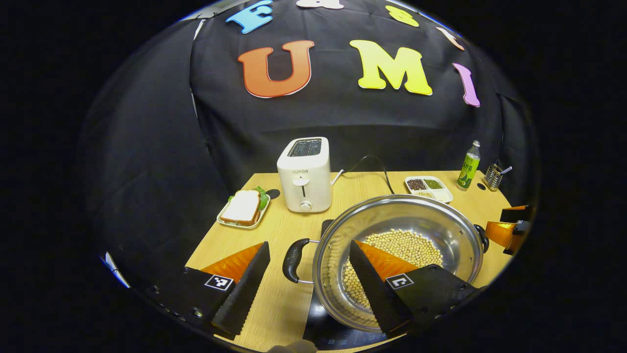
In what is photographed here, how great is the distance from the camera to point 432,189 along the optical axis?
0.415 meters

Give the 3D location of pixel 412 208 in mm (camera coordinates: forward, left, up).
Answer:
(230, -176, -59)

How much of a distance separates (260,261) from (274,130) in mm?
569

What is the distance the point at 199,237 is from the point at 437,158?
3.991 feet

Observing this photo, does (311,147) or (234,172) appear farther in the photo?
(234,172)

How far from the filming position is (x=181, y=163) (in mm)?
484

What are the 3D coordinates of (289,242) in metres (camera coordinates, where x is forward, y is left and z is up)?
(0.325, 0.052, -0.165)

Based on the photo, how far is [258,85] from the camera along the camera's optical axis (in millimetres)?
489

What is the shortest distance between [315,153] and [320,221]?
0.195m

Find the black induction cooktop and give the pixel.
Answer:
[333,336]

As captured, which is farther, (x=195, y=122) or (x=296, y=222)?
(x=195, y=122)

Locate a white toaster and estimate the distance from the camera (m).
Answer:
[304, 174], 0.343 m

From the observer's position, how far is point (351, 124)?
0.554 metres

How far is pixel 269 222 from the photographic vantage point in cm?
38.9

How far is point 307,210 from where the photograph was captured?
40.2 centimetres

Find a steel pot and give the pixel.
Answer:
(431,220)

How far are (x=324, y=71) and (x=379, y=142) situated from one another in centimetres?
38.8

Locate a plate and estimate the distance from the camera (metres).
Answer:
(247,227), 0.351 metres

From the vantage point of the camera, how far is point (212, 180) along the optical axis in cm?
63.4

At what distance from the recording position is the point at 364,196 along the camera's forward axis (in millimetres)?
461

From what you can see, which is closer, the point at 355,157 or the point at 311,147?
the point at 311,147
